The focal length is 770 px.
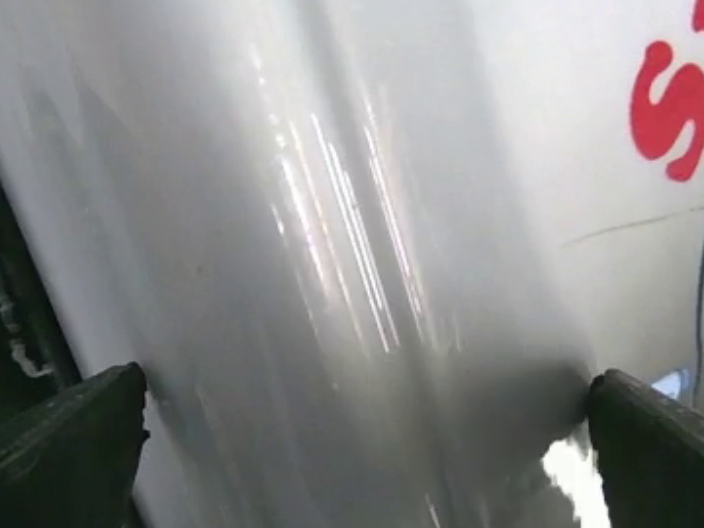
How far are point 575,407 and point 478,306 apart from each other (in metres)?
0.035

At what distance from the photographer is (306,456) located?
11.9cm

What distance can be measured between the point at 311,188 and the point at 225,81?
0.061 feet

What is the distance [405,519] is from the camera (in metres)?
0.120

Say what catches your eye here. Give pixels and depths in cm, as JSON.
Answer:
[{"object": "glossy shell", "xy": [390, 106], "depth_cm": 11.3}]

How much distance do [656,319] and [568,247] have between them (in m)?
0.034

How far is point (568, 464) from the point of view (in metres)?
0.143

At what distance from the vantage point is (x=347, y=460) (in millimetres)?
118

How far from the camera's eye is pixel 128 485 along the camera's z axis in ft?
0.455

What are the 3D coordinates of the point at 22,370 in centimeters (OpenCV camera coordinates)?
(-13.3, 4.3, 30.9)

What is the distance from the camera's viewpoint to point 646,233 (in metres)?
0.154

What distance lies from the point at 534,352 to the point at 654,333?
0.038 m

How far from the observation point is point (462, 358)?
0.408 ft

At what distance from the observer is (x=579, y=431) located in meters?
0.146

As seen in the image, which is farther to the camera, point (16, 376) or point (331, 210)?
point (16, 376)

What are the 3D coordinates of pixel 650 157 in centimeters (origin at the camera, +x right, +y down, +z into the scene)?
(6.0, -2.2, 15.3)

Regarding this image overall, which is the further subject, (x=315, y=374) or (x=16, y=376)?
(x=16, y=376)

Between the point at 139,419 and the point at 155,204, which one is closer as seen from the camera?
the point at 155,204
